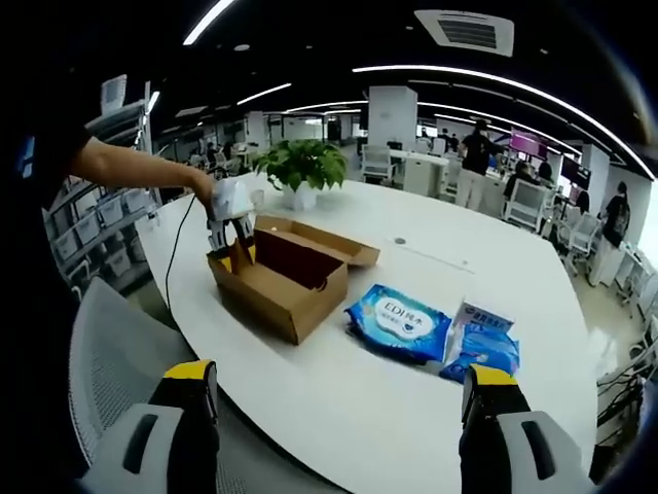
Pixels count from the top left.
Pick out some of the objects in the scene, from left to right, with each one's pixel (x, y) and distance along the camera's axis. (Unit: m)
brown cardboard box: [298, 276], 0.500 m
green potted plant: [301, 169], 0.745 m
white office chair: [376, 164], 3.152 m
blue wet wipes pack: [388, 321], 0.356 m
white office chair: [423, 145], 4.522 m
white office chair: [448, 182], 2.711 m
blue wet wipes pack: [484, 346], 0.265 m

